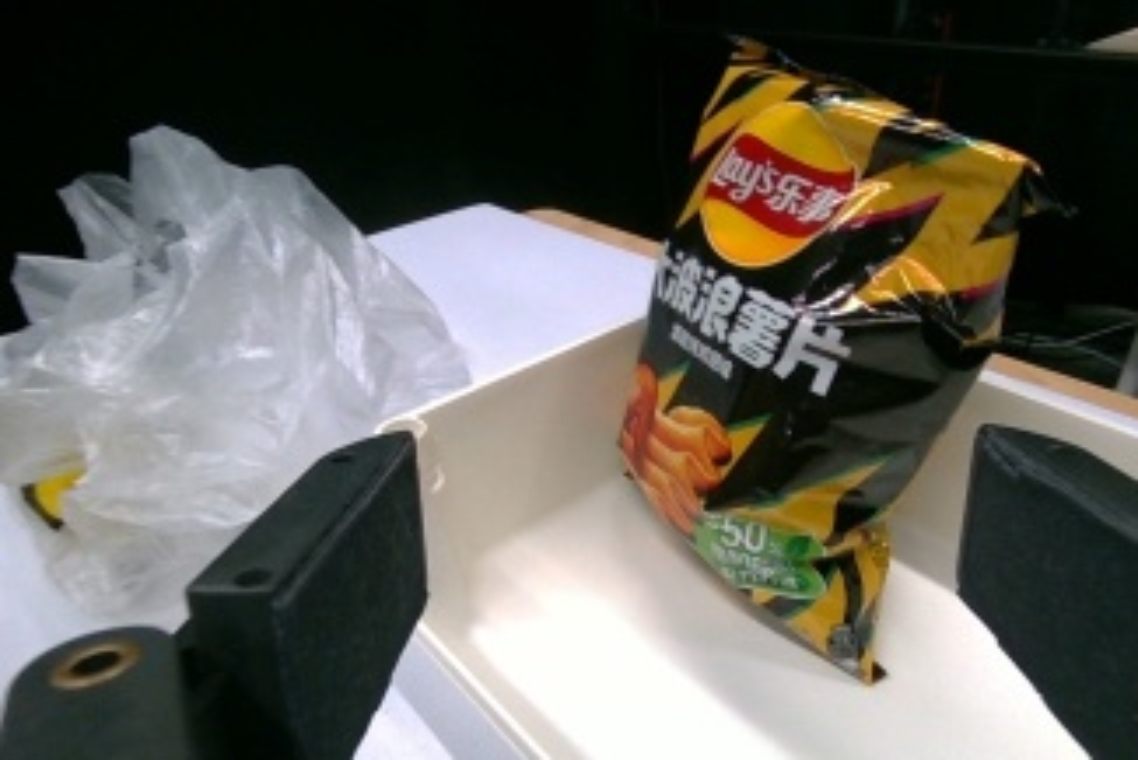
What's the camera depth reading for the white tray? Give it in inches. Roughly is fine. 10 inches
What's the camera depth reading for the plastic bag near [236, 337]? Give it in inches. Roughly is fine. 13 inches
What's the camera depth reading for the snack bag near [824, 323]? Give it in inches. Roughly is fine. 9 inches
